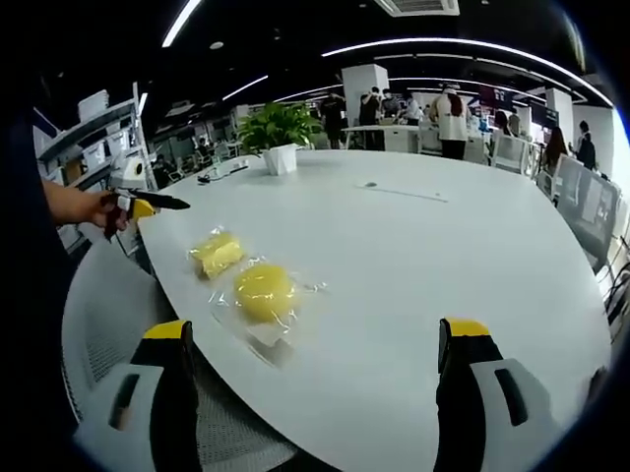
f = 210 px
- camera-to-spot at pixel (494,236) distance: 307 millimeters.
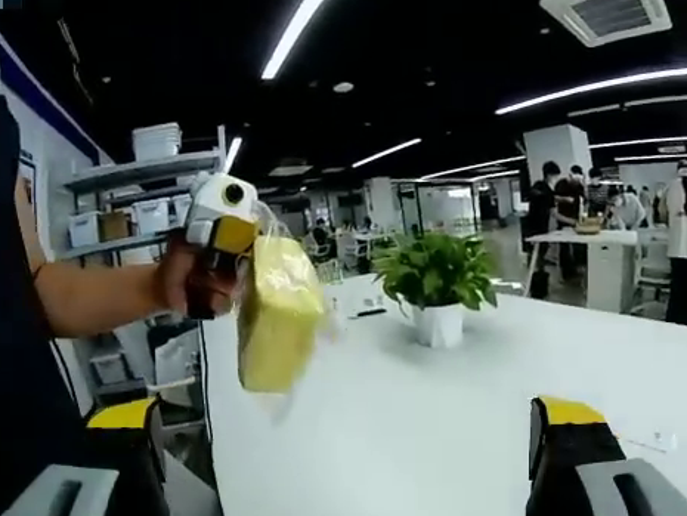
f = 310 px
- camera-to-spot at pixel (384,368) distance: 754 millimeters.
